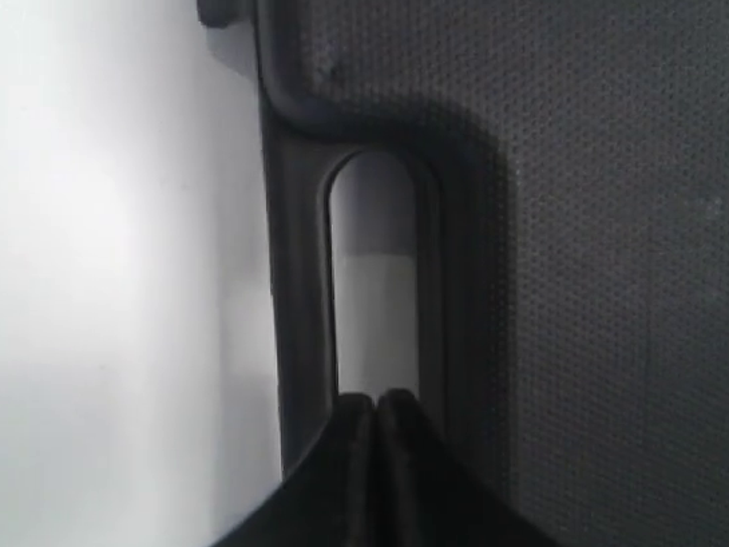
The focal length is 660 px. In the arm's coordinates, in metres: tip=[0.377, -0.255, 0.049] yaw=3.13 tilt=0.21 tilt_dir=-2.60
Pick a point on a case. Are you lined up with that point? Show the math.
Case: at (613, 268)
Going straight down, the gripper lands at: (345, 380)
Gap right in the picture: about 0.057 m
Gap up in the picture: about 0.030 m
Picture right, in the arm's axes = (cos(yaw), sin(yaw)) = (cos(3.13), sin(3.13)) = (-1.000, 0.012)
Picture up, in the arm's axes = (-sin(yaw), cos(yaw)) = (-0.012, -1.000)
Move = gap right * picture right + gap up * picture up = 0.057 * (-1.000, 0.012) + 0.030 * (-0.012, -1.000) = (-0.057, -0.029) m
Goal = tip + move = (0.377, -0.255) + (-0.057, -0.029) = (0.320, -0.284) m
Distance to move = sqrt((-0.057)^2 + (-0.029)^2) = 0.064 m
Lined up (within 0.02 m)? 0.064 >= 0.02, so no
